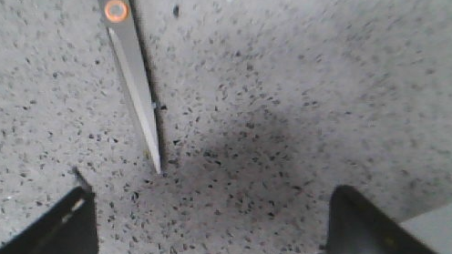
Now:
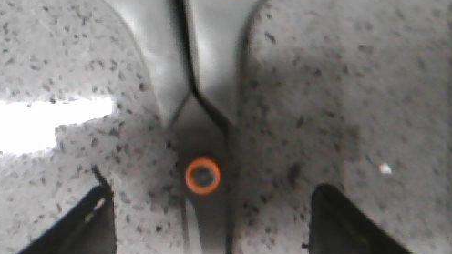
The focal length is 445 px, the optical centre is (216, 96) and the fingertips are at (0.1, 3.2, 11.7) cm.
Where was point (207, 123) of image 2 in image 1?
out of view
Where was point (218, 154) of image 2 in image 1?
out of view
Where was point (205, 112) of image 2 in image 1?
out of view
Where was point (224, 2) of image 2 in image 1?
out of view
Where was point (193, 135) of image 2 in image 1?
out of view
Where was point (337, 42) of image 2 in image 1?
out of view
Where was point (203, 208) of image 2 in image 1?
[121, 33]
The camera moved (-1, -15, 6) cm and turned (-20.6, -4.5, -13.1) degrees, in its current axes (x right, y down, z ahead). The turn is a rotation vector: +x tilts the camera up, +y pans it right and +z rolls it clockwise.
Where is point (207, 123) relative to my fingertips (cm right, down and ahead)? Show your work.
Match in image 1: out of view, so can't triangulate
Estimated depth ≈ 13.3 cm
Right of the camera = (x - centre x) × depth / focal length = (207 - 216) × 13.3 / 445 = -0.3 cm
Down from the camera = (y - centre y) × depth / focal length = (123 - 96) × 13.3 / 445 = 0.8 cm
Offset = (right, down, depth) - fingertips = (-0.3, 0.8, 13.3) - (0.1, 3.2, 11.7) = (-0.4, -2.4, 1.6) cm
Would the fingertips close on that exact spot? no
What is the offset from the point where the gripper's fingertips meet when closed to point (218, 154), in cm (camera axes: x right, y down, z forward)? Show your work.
Match in image 1: out of view, so can't triangulate
Estimated depth ≈ 13.5 cm
Right of the camera = (x - centre x) × depth / focal length = (218 - 216) × 13.5 / 445 = 0.1 cm
Down from the camera = (y - centre y) × depth / focal length = (154 - 96) × 13.5 / 445 = 1.8 cm
Offset = (right, down, depth) - fingertips = (0.1, 1.8, 13.5) - (0.1, 3.2, 11.7) = (0.0, -1.4, 1.8) cm
Would the fingertips close on that exact spot? no
